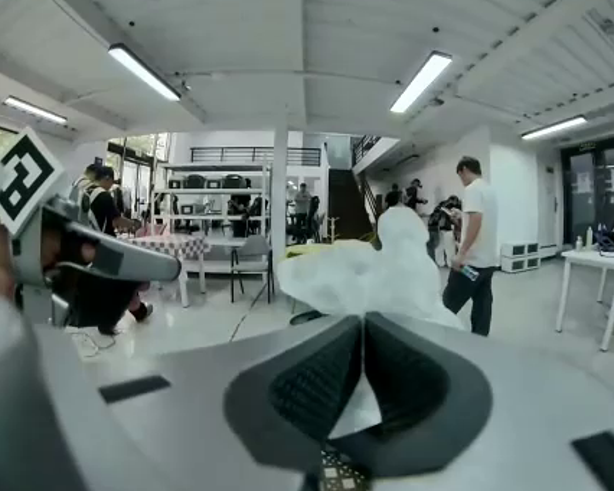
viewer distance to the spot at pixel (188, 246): 2.63 m
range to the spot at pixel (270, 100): 3.07 m
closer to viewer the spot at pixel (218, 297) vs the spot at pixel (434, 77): the spot at pixel (434, 77)
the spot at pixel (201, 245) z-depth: 2.91 m
